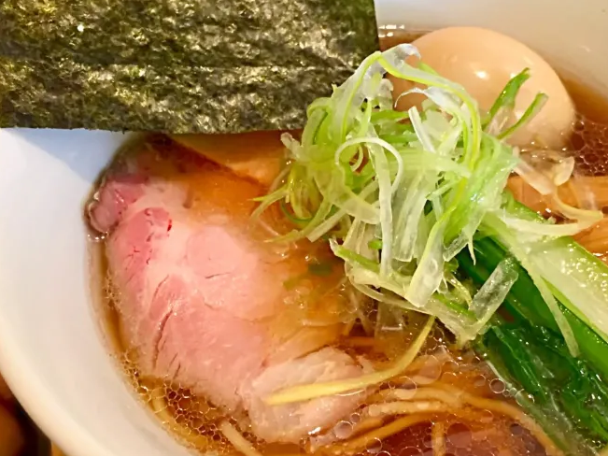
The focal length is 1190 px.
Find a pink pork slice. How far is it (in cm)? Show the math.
Position in the image: (211, 292)
Edges: (119, 163), (312, 430)
Apparent size = √((312 − 119)² + (430 − 163)²) = 329 px
Physical size ≈ 9.1 cm
Distance from the camera = focal length × physical size ÷ apparent size = 1190 × 9.1 ÷ 329 = 32.9 cm
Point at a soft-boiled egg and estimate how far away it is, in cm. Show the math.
Position in the image: (490, 78)
Edges: (416, 40), (574, 119)
Apparent size = √((574 − 416)² + (119 − 40)²) = 177 px
Physical size ≈ 5.3 cm
Distance from the camera = focal length × physical size ÷ apparent size = 1190 × 5.3 ÷ 177 = 35.6 cm
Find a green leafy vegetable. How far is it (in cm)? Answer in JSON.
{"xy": [581, 331], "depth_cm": 30.6}
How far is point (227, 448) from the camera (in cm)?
30.9
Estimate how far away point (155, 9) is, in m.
0.33
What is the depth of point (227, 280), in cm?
33.2
